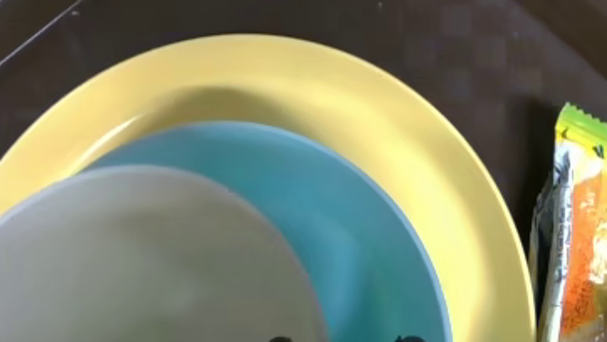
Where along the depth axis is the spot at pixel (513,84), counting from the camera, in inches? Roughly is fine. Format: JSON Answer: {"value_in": 7}
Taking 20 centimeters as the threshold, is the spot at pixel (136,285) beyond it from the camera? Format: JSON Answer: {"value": false}
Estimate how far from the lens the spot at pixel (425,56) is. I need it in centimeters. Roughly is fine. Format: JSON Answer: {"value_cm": 20}
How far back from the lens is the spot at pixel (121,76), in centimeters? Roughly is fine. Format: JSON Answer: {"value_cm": 19}
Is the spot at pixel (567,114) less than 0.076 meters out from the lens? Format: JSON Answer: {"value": false}
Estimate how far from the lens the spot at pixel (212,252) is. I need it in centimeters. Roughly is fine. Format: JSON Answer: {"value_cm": 13}
